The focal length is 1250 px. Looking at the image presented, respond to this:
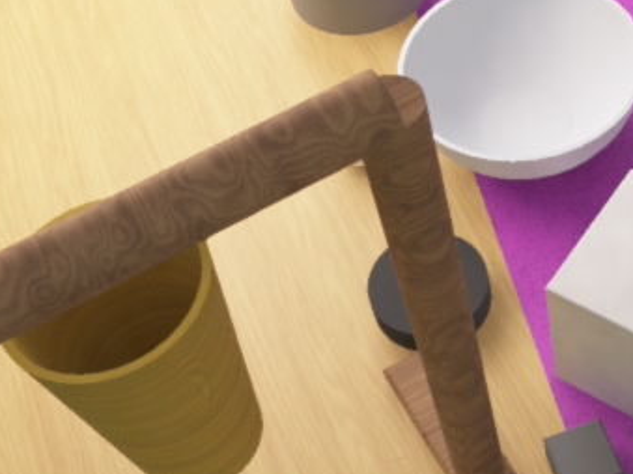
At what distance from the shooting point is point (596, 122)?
74.4cm

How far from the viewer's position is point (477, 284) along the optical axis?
68.5 centimetres

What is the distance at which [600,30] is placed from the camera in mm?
753

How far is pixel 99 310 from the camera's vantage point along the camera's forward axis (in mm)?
459

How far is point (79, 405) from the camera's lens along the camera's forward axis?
41.0cm

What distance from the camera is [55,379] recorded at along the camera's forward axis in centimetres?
39.2

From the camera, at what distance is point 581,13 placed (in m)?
0.759

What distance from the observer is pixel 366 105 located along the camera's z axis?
0.391 meters
